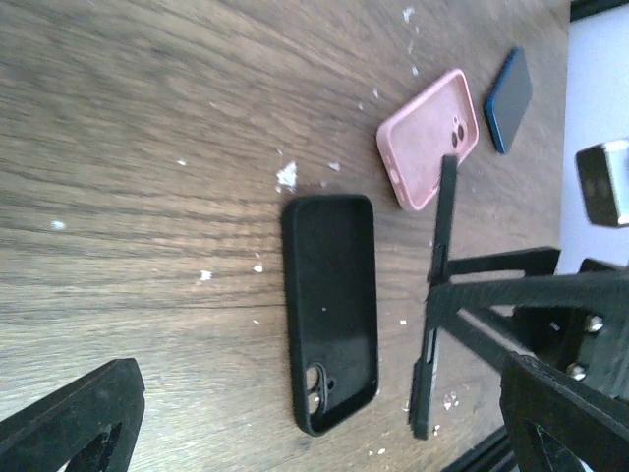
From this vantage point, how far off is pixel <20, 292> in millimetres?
143
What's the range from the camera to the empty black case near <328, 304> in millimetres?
254
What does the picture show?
A wooden surface holds an empty black phone case, a pink phone case and a dark flat rectangular object, with black gripper parts at the edges of the view.
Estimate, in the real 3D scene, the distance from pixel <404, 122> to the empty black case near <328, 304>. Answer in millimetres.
164
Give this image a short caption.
Phone cases on a wooden tabletop
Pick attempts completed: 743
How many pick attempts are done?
743 pick attempts have been completed.
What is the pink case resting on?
The pink case is on a wooden surface.
